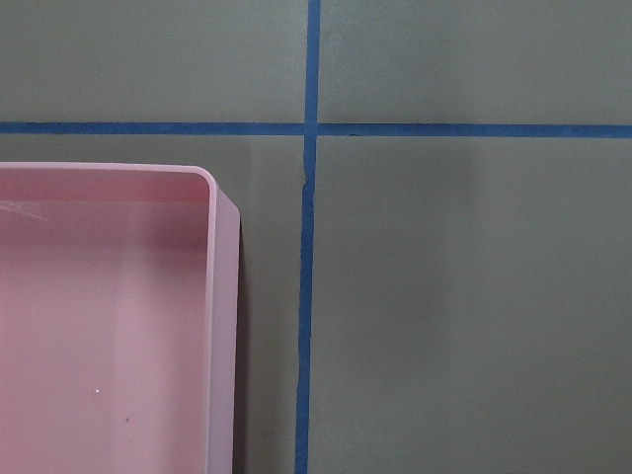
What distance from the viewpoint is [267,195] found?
1.224 ft

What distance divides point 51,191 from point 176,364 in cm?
16.4

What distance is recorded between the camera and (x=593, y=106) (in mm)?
363

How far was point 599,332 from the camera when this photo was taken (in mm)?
354

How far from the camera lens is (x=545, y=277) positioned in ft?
1.18

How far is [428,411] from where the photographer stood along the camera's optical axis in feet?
1.18

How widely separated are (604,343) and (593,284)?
1.80 inches

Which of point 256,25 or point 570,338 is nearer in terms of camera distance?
point 570,338

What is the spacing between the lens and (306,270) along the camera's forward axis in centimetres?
36.8

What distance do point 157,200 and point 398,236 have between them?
196 mm

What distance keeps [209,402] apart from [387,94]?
10.48 inches

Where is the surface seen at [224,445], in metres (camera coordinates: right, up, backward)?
(-0.065, -0.148, -0.322)

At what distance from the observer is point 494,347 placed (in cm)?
35.8

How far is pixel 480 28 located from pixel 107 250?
355 millimetres

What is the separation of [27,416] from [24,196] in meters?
0.18

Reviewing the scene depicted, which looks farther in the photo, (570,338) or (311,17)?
(311,17)

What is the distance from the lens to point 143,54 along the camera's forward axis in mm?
385

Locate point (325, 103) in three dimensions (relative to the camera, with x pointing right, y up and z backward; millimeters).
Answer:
(7, 109, -375)

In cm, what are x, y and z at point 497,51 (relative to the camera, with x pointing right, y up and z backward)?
(14.6, 14.9, -36.9)

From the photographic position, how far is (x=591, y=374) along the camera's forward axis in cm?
35.3
